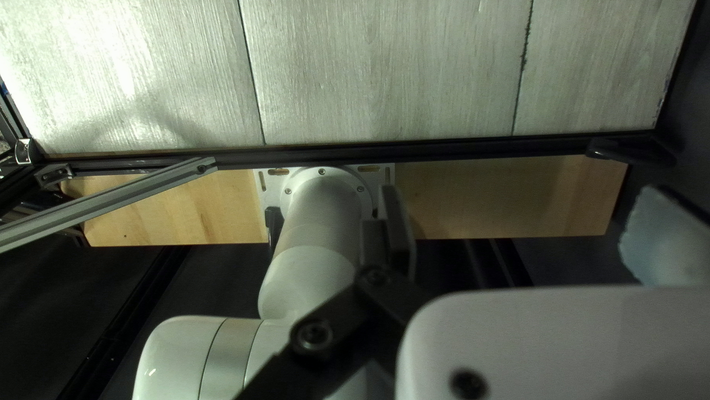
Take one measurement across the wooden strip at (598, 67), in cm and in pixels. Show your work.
Physical span ≈ 15.5 cm
Endpoints: (524, 67), (672, 67)
Span in pixels = 672 - 524 = 148 px
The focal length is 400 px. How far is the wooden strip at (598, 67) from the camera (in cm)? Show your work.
Distance from the camera = focal length · physical span / span in pixels = 400 · 15.5 / 148 = 41.9 cm
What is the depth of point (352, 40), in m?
0.43
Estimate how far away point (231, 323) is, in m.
0.31
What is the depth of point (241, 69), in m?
0.46
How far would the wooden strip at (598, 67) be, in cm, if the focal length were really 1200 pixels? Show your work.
Distance from the camera = focal length · physical span / span in pixels = 1200 · 15.5 / 148 = 125.7 cm
